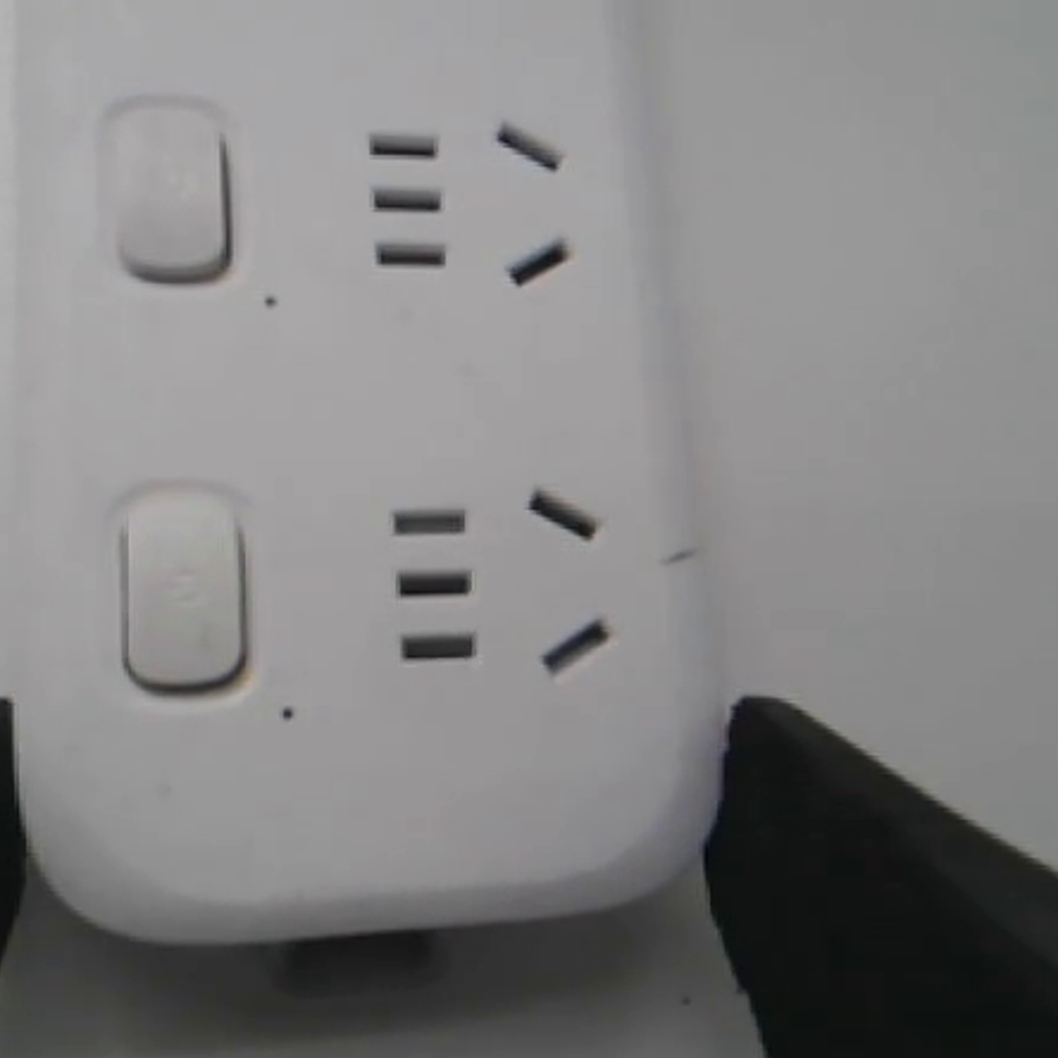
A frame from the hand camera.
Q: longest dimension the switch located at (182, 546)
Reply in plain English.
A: Lengthwise, the switch located at (182, 546) comes in at around 1.9cm.
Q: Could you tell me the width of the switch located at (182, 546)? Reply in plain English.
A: The width of the switch located at (182, 546) is 1.1cm.
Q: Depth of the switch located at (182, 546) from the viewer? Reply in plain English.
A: The camera's distance to the switch located at (182, 546) comes out to 11.4cm.
